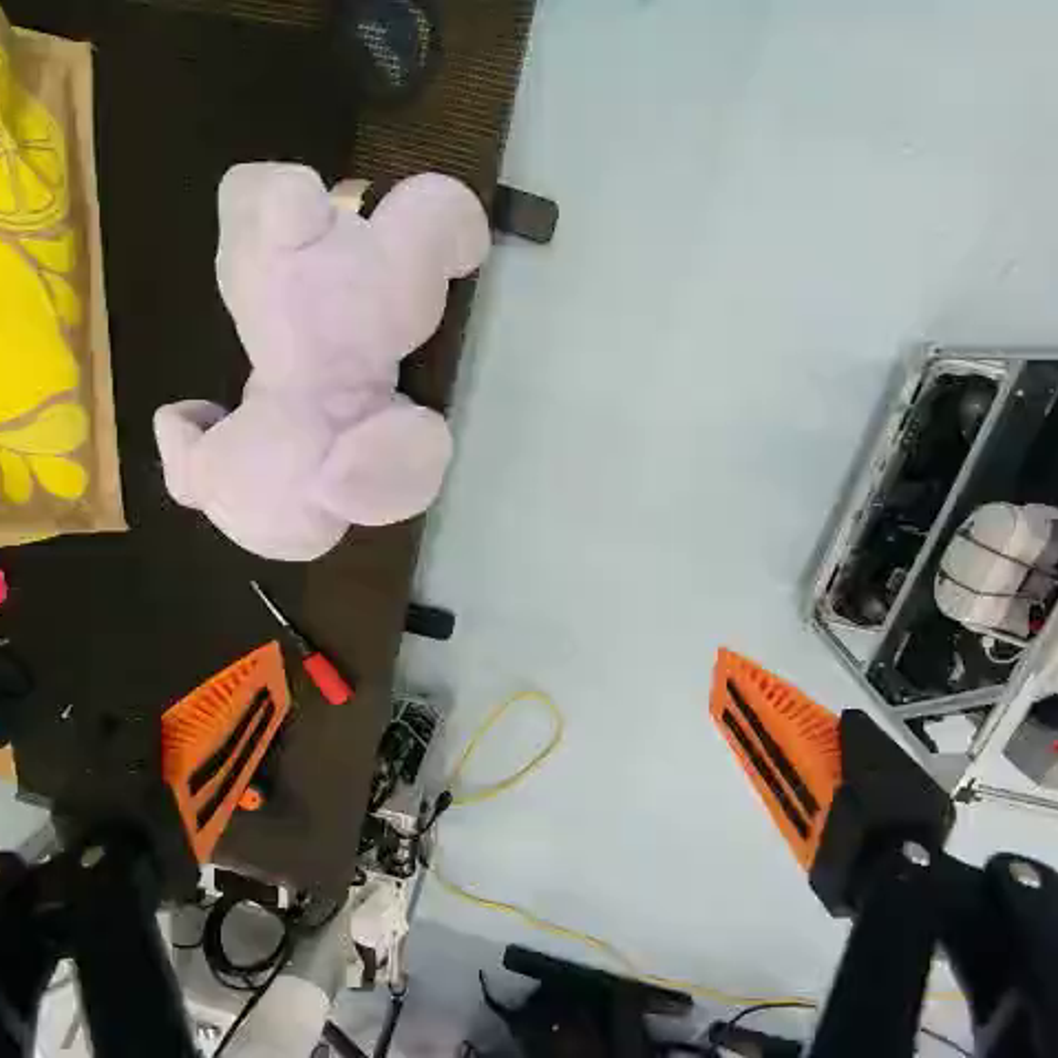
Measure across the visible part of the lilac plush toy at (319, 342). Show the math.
Physical size ≈ 23.2 cm
Edges: (279, 557), (344, 210)
Apparent size = √((344 - 279)² + (557 - 210)²) = 353 px
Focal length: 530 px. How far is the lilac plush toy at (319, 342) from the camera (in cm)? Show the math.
Depth = focal length · physical size / apparent size = 530 · 23.2 / 353 = 34.8 cm
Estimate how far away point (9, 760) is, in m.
0.730
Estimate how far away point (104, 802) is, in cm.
11.1
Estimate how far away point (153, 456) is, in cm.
53.6
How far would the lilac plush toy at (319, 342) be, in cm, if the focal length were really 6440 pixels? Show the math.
Depth = focal length · physical size / apparent size = 6440 · 23.2 / 353 = 423.3 cm
